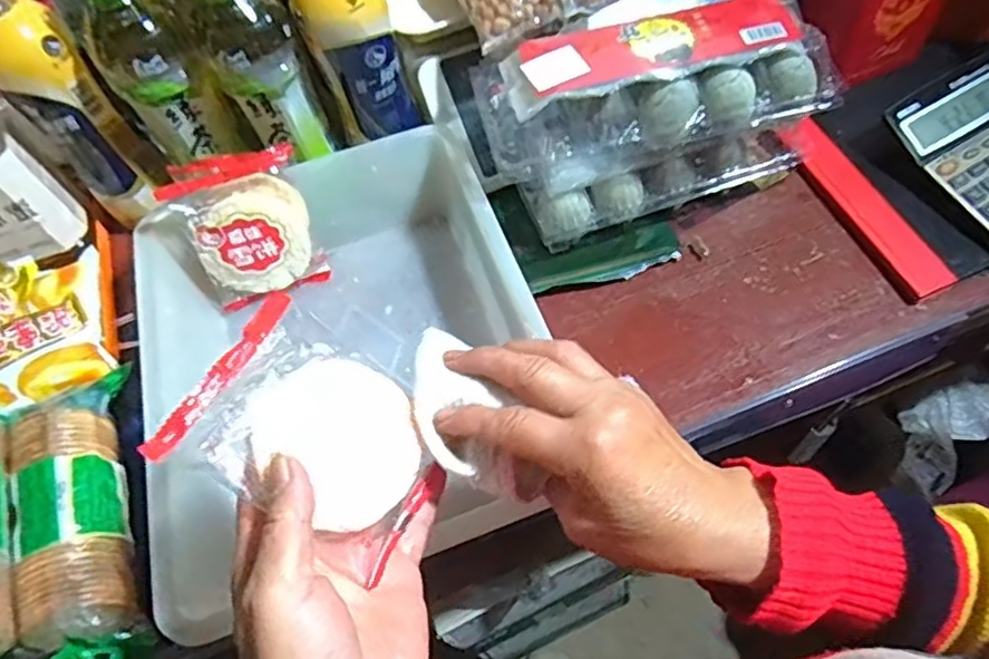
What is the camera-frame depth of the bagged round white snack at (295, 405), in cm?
29.8
